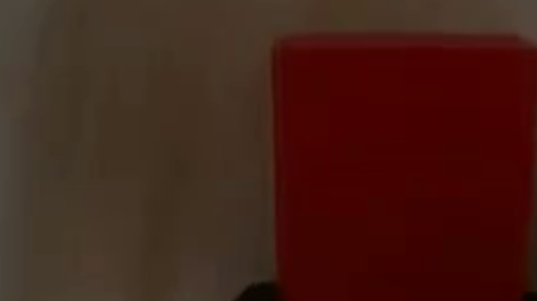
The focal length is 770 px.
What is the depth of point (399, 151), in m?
0.084
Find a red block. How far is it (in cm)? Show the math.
Position in the image: (406, 109)
Edge pixels: (279, 266), (524, 266)
Apparent size = 524 − 279 = 245 px
Real size ≈ 2.8 cm
Distance = focal length × real size ÷ apparent size = 770 × 2.8 ÷ 245 = 8.8 cm
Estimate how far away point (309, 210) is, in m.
0.086
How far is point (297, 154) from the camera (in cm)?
8.4
